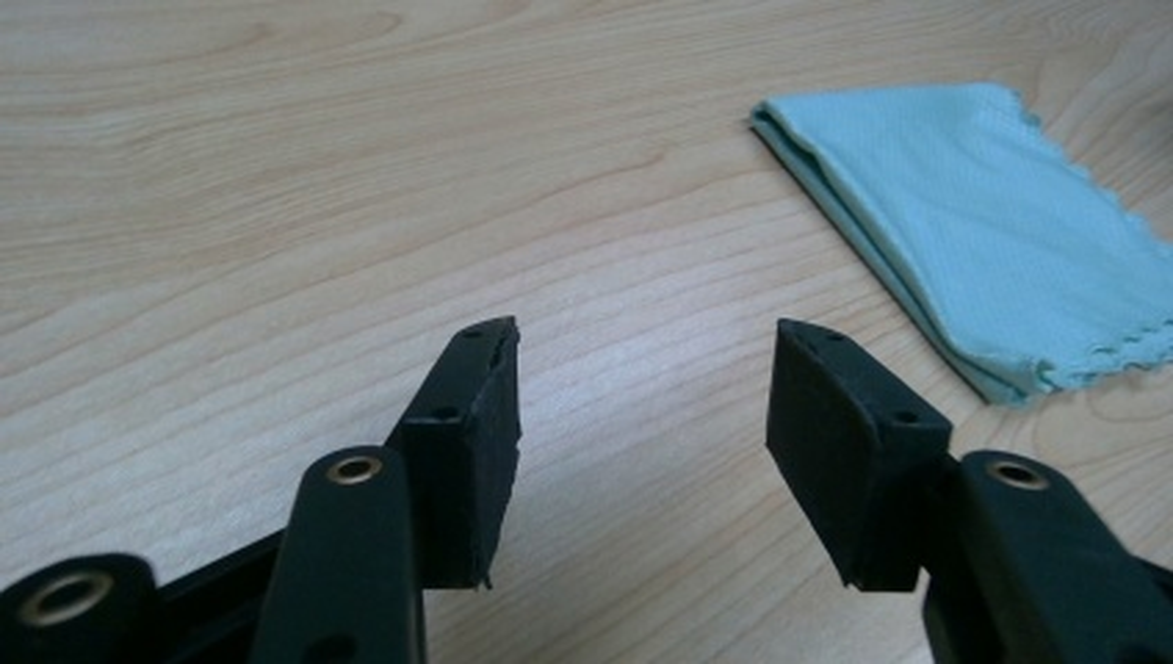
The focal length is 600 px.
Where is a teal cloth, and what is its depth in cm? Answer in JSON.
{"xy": [1024, 269], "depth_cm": 19.2}
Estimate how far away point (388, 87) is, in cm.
18.5
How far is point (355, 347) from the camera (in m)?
0.130
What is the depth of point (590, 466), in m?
0.125
